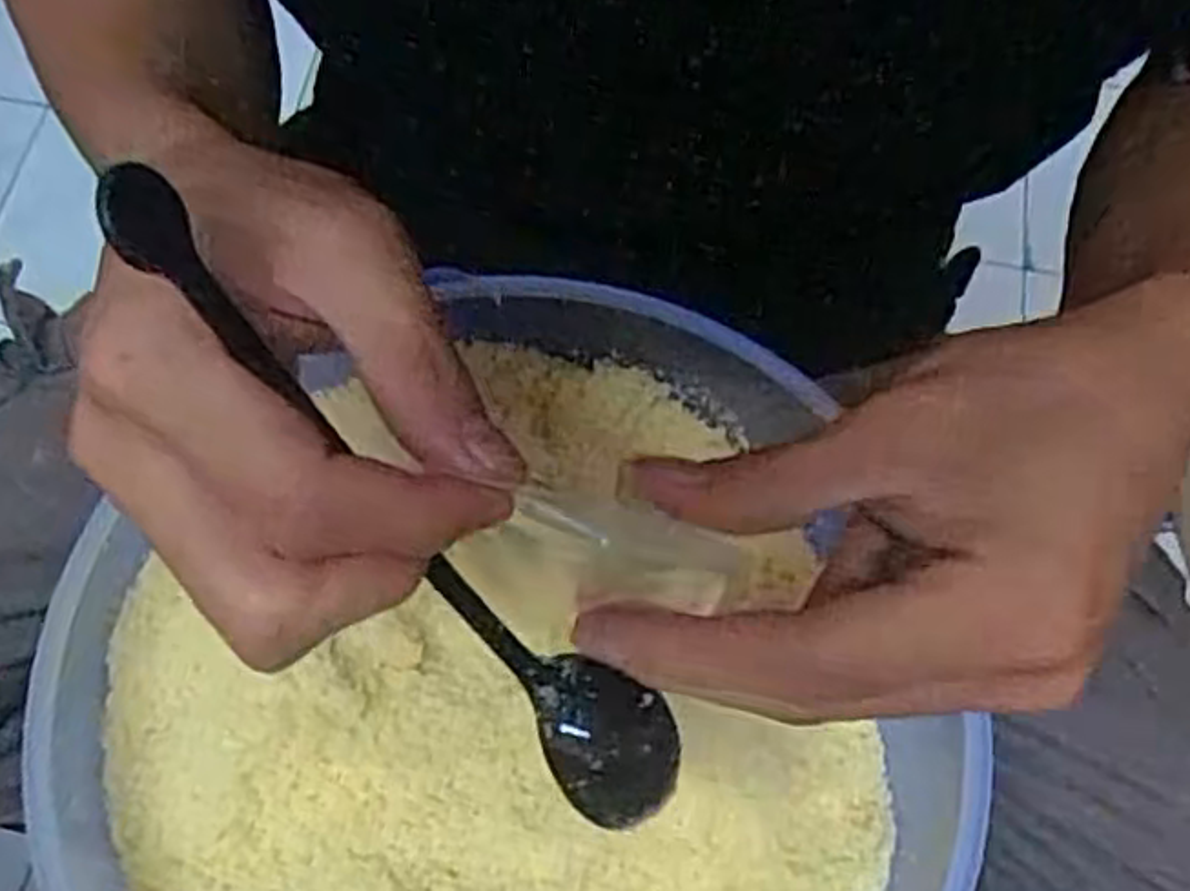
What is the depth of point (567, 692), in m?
0.24
